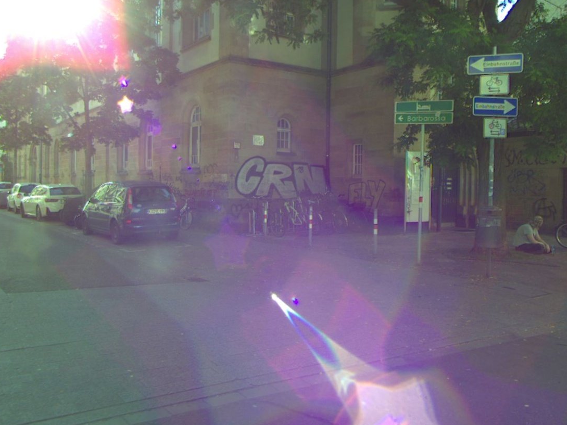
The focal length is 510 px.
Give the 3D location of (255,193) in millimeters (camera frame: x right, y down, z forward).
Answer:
(-921, -573, 16366)

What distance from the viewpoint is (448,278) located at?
8763 millimetres

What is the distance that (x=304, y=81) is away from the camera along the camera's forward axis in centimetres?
1732

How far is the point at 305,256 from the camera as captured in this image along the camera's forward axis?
414 inches

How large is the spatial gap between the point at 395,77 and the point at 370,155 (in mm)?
4484

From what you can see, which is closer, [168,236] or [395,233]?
[168,236]

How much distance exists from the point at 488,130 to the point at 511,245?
4160 millimetres

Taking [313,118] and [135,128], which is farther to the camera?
[135,128]

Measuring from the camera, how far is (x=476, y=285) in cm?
824

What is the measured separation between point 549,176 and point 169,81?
13.1 metres

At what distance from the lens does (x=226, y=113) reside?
50.7 feet

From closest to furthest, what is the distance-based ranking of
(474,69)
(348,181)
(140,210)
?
(474,69) → (140,210) → (348,181)

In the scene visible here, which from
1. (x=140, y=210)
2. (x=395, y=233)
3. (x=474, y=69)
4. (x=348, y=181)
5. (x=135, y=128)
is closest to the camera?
(x=474, y=69)

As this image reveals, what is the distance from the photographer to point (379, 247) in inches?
468

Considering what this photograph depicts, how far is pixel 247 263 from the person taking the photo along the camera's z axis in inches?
377

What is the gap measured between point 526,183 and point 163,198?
12336mm

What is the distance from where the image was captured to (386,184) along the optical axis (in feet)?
52.6

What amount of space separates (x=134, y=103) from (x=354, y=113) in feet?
26.9

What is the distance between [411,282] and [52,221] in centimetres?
1255

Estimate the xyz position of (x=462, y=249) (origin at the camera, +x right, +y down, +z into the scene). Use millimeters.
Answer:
(3617, 721, 11326)

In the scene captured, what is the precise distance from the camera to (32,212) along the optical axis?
2008cm

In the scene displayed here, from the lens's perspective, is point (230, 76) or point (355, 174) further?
point (355, 174)

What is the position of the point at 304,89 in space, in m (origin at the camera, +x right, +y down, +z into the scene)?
(0.65, -3.96, 17.32)
